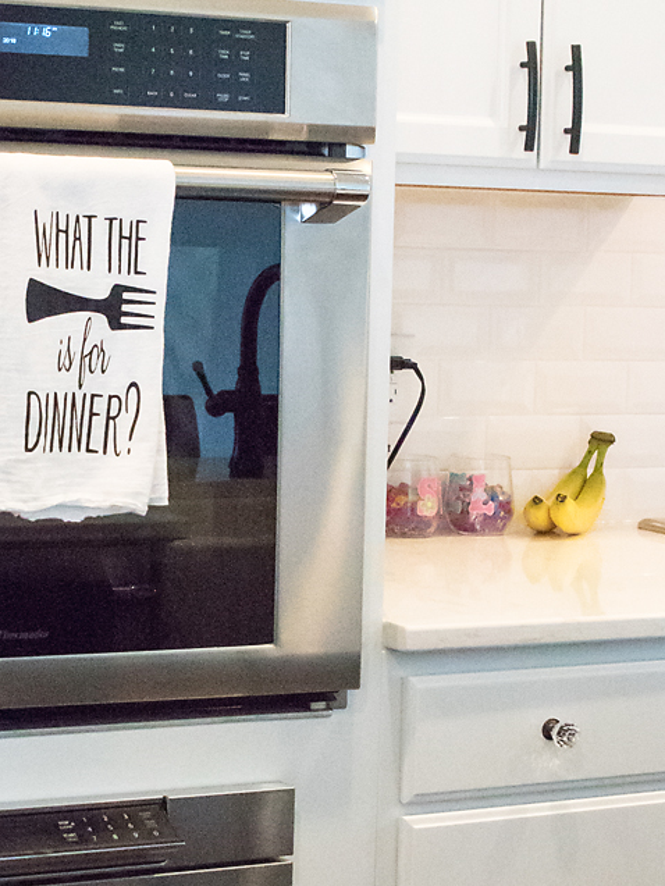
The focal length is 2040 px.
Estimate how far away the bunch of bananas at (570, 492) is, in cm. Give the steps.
Opposite edges: (614, 438), (531, 528)
True size ≈ 18.3 cm
Size in the image = sqrt((614 - 531)^2 + (528 - 438)^2) = 122 px
Distance from the camera = focal length * true size / size in the image = 2040 * 18.3 / 122 = 306.0 cm
